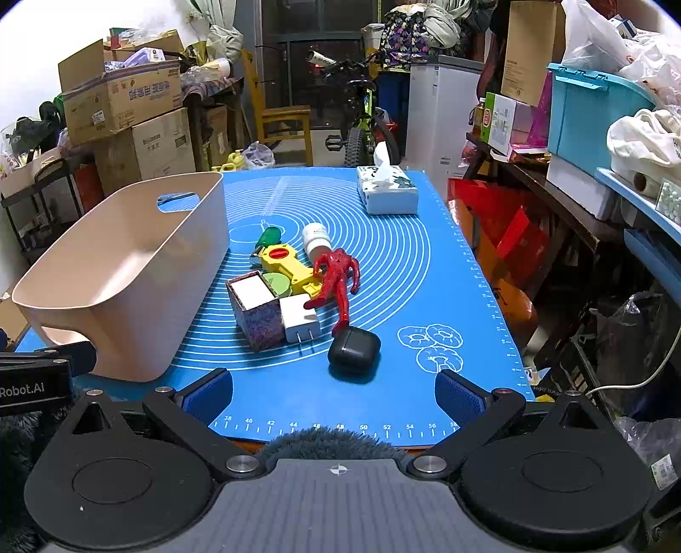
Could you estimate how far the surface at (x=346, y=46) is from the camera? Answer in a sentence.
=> The distance from the camera to the surface at (x=346, y=46) is 246.1 cm.
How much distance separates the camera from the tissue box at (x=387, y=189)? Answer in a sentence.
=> The distance between the camera and the tissue box at (x=387, y=189) comes out to 52.6 cm.
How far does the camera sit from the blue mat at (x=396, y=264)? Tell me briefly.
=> The blue mat at (x=396, y=264) sits 44.0 cm from the camera.
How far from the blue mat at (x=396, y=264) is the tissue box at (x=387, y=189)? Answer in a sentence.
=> From the tissue box at (x=387, y=189) to the blue mat at (x=396, y=264) it is 16.7 cm.
